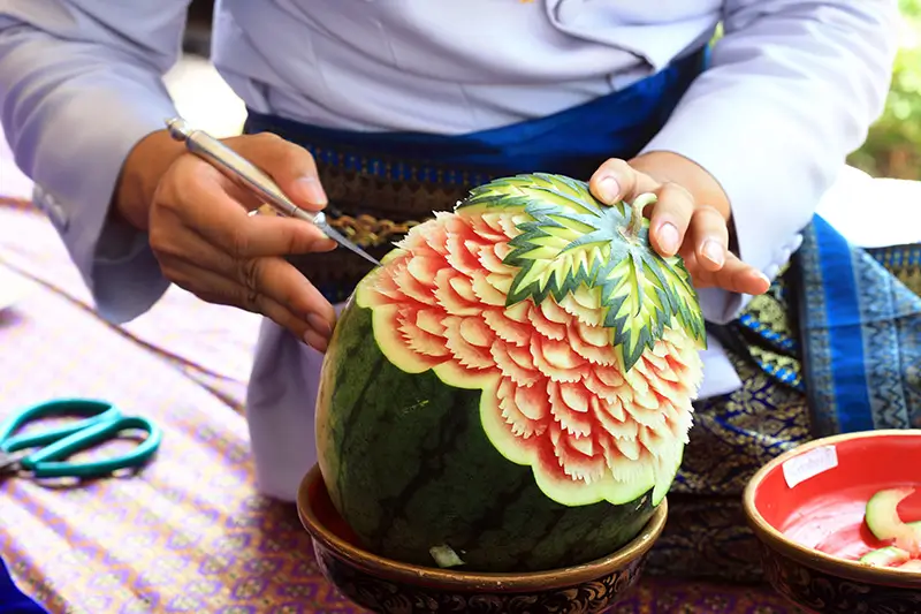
[request] will need to grip the watermelon at column 510, row 381, how wide is it
Round it. Write numbers in words.
[reply] Twenty centimetres
